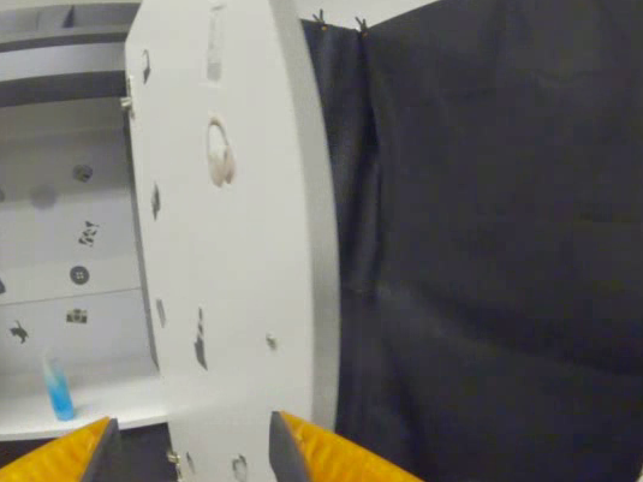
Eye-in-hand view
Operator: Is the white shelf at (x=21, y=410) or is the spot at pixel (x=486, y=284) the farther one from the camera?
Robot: the spot at pixel (x=486, y=284)
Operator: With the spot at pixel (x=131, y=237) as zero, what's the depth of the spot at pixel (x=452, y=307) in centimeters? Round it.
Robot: roughly 33cm
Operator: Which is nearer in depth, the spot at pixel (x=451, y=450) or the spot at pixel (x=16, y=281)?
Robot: the spot at pixel (x=16, y=281)
